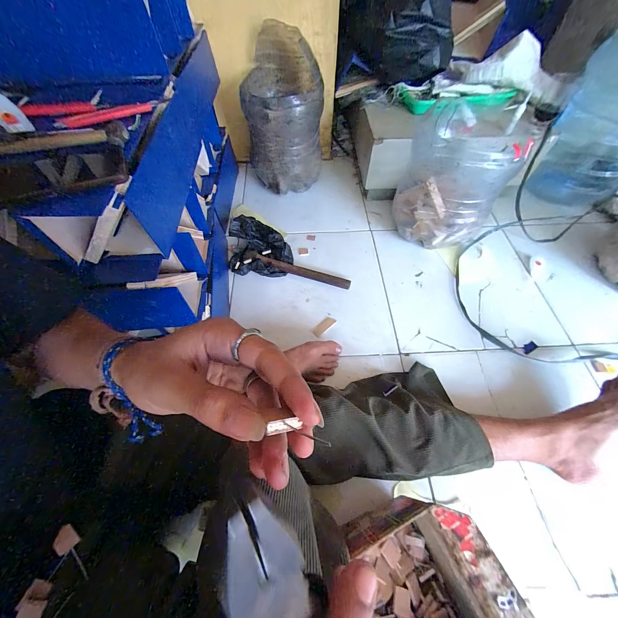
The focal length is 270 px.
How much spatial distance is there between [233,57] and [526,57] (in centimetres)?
77.9

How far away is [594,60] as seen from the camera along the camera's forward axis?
2.223ft

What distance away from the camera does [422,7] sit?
60.9cm

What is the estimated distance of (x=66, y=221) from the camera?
36.2 cm

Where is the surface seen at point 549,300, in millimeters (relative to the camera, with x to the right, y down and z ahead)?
(605, -21, 675)

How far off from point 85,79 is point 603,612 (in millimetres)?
1192

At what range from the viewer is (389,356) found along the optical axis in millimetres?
606

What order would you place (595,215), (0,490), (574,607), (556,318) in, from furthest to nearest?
(595,215), (556,318), (574,607), (0,490)

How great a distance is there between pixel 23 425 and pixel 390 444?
488 millimetres

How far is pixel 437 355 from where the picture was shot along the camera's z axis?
60.4 cm

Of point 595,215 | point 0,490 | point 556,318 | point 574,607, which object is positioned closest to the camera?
point 0,490

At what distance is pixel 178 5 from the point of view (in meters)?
0.53

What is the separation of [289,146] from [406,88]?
0.38 meters

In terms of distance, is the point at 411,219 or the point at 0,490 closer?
the point at 0,490

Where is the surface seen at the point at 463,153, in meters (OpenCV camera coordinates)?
(0.411, -0.412, 0.713)

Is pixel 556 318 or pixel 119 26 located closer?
pixel 119 26

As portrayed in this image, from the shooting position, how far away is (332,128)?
92.5 cm

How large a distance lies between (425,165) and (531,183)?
40.1 centimetres

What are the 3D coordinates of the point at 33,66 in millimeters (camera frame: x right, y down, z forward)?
(-468, -412, 457)

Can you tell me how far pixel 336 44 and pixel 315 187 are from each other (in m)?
0.36

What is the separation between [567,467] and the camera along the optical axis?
1.486 feet

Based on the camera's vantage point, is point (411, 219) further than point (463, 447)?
Yes

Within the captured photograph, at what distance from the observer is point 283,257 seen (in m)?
0.73
